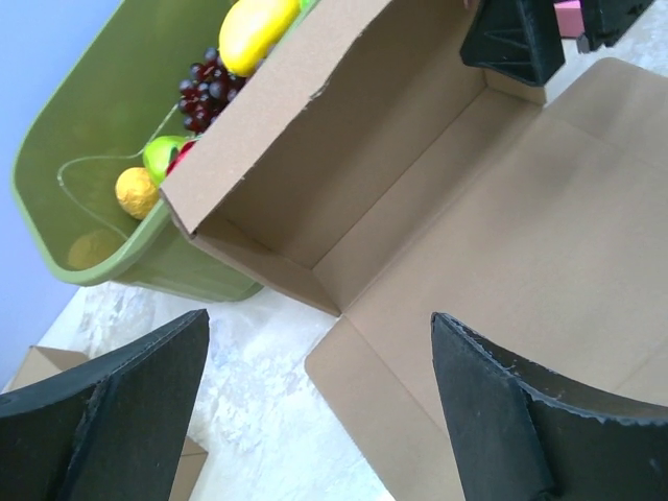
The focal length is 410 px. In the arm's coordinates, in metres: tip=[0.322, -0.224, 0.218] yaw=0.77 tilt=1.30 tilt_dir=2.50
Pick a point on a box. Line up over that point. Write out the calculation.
Box: pixel (390, 183)
Spot straight below the gripper: (452, 380)
Error right in the image ≈ -0.035 m
Error up in the image ≈ 0.183 m
Image right, in the arm's axes = (cos(yaw), sin(yaw)) = (cos(0.77), sin(0.77)) = (0.718, 0.696)
Image up, in the arm's axes = (-sin(yaw), cos(yaw)) = (-0.696, 0.718)
Move = error right × image right + error up × image up = -0.035 × (0.718, 0.696) + 0.183 × (-0.696, 0.718) = (-0.152, 0.107) m
Target = tip + move = (0.322, -0.224) + (-0.152, 0.107) = (0.170, -0.117) m
Distance to move = √((-0.152)² + 0.107²) = 0.186 m
Already lined up (within 0.02 m)? 0.186 ≥ 0.02, so no
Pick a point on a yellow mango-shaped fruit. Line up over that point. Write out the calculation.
Yellow mango-shaped fruit: pixel (256, 23)
Spot straight below the gripper: (452, 380)
Error right in the image ≈ -0.122 m
Error up in the image ≈ 0.326 m
Image right, in the arm's axes = (cos(yaw), sin(yaw)) = (cos(0.77), sin(0.77)) = (0.718, 0.696)
Image up, in the arm's axes = (-sin(yaw), cos(yaw)) = (-0.696, 0.718)
Move = error right × image right + error up × image up = -0.122 × (0.718, 0.696) + 0.326 × (-0.696, 0.718) = (-0.314, 0.149) m
Target = tip + move = (0.322, -0.224) + (-0.314, 0.149) = (0.008, -0.075) m
Distance to move = √((-0.314)² + 0.149²) = 0.348 m
Already lined up (within 0.02 m)? 0.348 ≥ 0.02, so no
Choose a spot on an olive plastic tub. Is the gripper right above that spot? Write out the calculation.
Olive plastic tub: pixel (115, 101)
Spot straight below the gripper: (452, 380)
Error right in the image ≈ -0.314 m
Error up in the image ≈ 0.306 m
Image right, in the arm's axes = (cos(yaw), sin(yaw)) = (cos(0.77), sin(0.77)) = (0.718, 0.696)
Image up, in the arm's axes = (-sin(yaw), cos(yaw)) = (-0.696, 0.718)
Move = error right × image right + error up × image up = -0.314 × (0.718, 0.696) + 0.306 × (-0.696, 0.718) = (-0.438, 0.001) m
Target = tip + move = (0.322, -0.224) + (-0.438, 0.001) = (-0.116, -0.223) m
Distance to move = √((-0.438)² + 0.001²) = 0.438 m
Lined up (within 0.02 m)? 0.438 ≥ 0.02, so no
